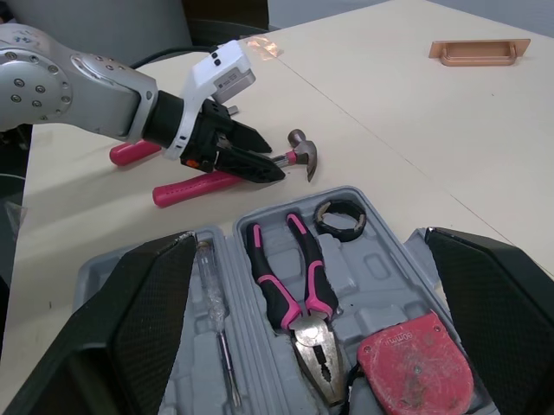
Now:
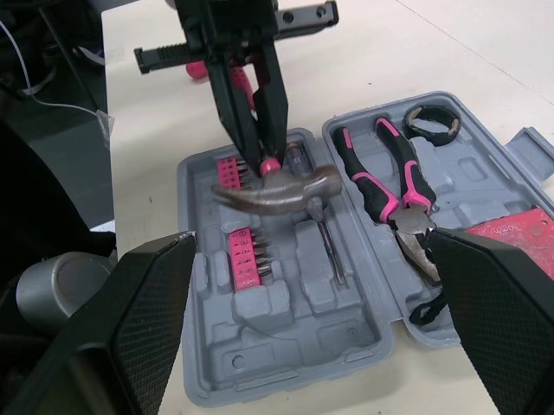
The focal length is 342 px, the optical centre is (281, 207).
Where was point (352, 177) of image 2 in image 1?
[258, 280]
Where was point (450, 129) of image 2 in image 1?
[357, 224]
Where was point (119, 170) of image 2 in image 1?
[22, 269]
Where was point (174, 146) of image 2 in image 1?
[86, 241]
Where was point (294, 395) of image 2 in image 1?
out of view
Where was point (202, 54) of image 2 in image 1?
moved
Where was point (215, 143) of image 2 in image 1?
[129, 238]
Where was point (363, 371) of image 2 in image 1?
out of view
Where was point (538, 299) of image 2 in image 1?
on the gripper
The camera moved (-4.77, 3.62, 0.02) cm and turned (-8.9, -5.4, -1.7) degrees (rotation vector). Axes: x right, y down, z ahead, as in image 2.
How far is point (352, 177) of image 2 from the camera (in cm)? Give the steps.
Match in image 1: (258, 280)
Lens distortion: small
Corrected for the turn = (258, 280) rotated by (8.9, 5.4, 1.7) degrees = (289, 225)
Disparity in x = 289 - 352 = -63 px
Pixels from centre = 289 - 281 = 8 px
Depth = (focal length * move right - pixels from centre * move ahead) / disparity = (342 * (-4.77) - 8 * 0.02) / (-63) = (-1631.34 - 0.16) / (-63) = -1631.5 / (-63) = 25.9 cm
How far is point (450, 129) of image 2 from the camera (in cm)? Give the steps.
Match in image 1: (357, 224)
Lens distortion: small
Corrected for the turn = (357, 224) rotated by (8.9, 5.4, 1.7) degrees = (392, 173)
Disparity in x = 392 - 450 = -58 px
Pixels from centre = 392 - 281 = 111 px
Depth = (focal length * move right - pixels from centre * move ahead) / disparity = (342 * (-4.77) - 111 * 0.02) / (-58) = (-1631.34 - 2.22) / (-58) = -1633.56 / (-58) = 28.2 cm
